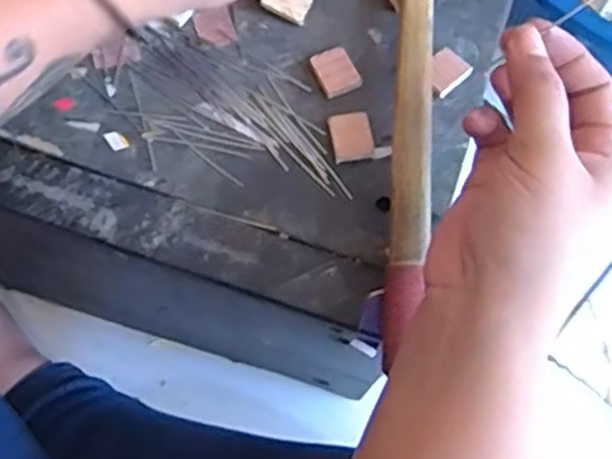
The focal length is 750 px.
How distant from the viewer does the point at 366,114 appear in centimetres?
39.1

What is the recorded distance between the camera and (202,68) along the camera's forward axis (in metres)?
0.398

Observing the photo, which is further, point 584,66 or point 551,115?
point 584,66

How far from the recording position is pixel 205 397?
536mm

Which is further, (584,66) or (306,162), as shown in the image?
(306,162)

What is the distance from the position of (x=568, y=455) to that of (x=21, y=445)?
1.207ft

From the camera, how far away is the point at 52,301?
0.554 meters

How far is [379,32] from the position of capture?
16.31 inches

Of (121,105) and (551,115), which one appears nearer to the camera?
(551,115)

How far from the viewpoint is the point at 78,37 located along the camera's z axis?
32.2 centimetres

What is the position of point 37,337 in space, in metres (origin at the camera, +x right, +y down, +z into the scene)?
(-0.196, 0.079, 0.548)

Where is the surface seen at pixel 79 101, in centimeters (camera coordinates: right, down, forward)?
(-11.7, -6.6, 38.7)

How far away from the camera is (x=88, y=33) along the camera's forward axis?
32.6cm

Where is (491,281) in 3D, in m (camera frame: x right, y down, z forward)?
(0.063, 0.018, 0.255)

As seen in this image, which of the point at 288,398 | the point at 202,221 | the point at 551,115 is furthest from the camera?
the point at 288,398

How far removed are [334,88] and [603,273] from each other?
0.311m

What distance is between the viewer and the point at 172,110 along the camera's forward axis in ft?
1.273

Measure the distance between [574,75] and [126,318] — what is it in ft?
1.184

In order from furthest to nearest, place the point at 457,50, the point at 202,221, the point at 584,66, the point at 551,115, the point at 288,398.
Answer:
the point at 288,398, the point at 457,50, the point at 202,221, the point at 584,66, the point at 551,115

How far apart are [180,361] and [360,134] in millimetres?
251

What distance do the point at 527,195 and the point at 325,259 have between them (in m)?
0.131

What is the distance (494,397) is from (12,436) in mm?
292

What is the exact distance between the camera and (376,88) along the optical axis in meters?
0.400
